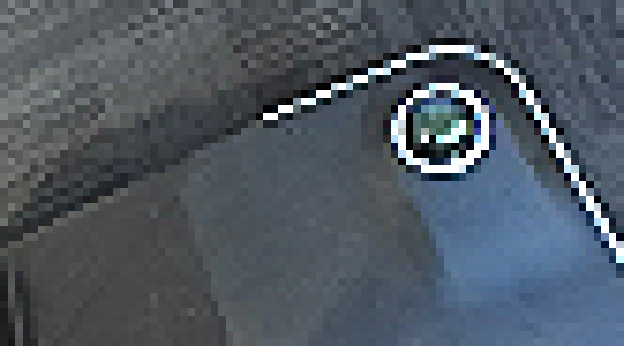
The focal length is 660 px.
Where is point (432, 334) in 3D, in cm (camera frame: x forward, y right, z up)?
(40.2, 6.8, -9.4)

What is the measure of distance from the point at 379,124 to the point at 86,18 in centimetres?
48.5

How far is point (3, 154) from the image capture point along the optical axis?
0.769 meters

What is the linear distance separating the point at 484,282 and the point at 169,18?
497 millimetres

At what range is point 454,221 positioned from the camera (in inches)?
16.19

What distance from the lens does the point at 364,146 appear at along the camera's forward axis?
430mm

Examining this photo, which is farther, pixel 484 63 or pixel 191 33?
pixel 191 33

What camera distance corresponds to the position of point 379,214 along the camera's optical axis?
42.0cm

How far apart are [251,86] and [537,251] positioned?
40.3 cm

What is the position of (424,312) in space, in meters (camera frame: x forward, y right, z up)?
(0.406, 0.064, -0.082)

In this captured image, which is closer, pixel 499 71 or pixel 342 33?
pixel 499 71

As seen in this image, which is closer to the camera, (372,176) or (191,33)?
(372,176)

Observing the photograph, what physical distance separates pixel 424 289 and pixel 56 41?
1.876 ft

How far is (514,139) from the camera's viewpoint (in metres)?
0.413

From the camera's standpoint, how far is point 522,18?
684mm

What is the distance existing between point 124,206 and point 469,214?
0.259 meters

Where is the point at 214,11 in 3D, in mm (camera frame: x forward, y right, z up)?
(738, -111, 184)

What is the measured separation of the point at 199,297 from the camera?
18.53 inches

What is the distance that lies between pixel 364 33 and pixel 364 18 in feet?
0.052

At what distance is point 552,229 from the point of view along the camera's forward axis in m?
0.401

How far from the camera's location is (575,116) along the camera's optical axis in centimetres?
66.8
